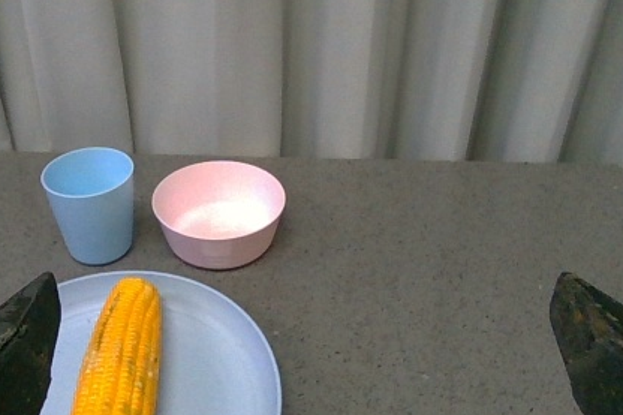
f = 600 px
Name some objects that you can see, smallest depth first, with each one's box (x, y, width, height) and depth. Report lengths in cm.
blue cup: [40, 147, 93, 118], 54.0 cm
pink bowl: [151, 160, 135, 110], 58.2 cm

